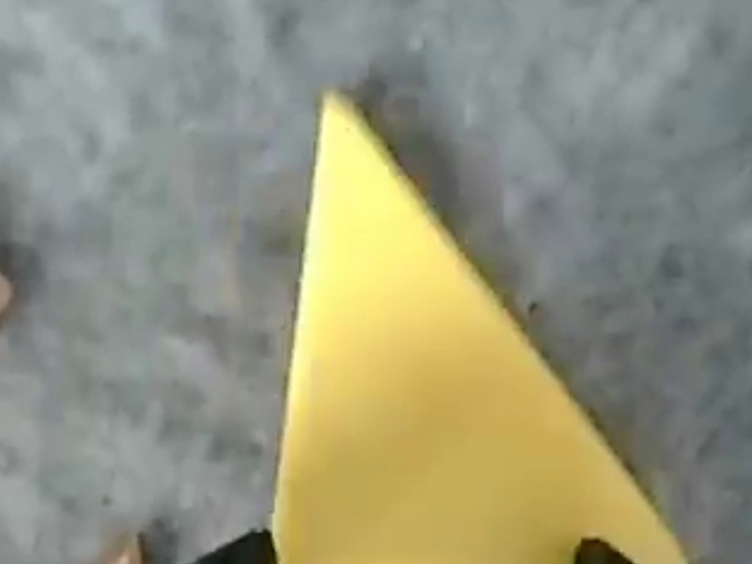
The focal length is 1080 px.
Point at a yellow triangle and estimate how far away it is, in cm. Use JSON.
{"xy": [442, 488], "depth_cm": 12.3}
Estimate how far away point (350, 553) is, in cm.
12.6
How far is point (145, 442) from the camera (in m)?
0.131
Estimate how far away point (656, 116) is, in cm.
11.6
